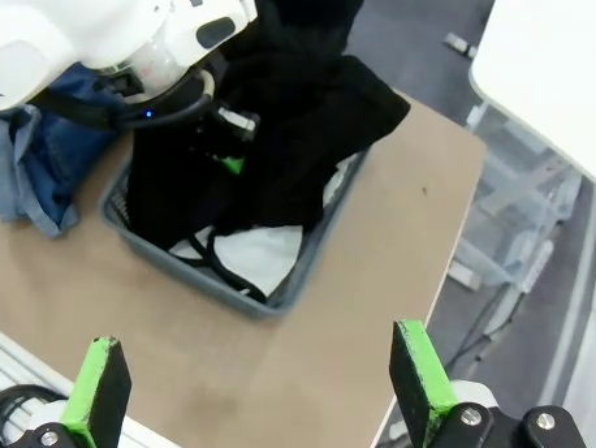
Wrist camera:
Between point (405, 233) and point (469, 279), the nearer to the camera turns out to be point (405, 233).
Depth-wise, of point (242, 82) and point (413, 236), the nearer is point (242, 82).
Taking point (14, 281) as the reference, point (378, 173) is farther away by 5.7 inches.
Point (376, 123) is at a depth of 19.4 inches.
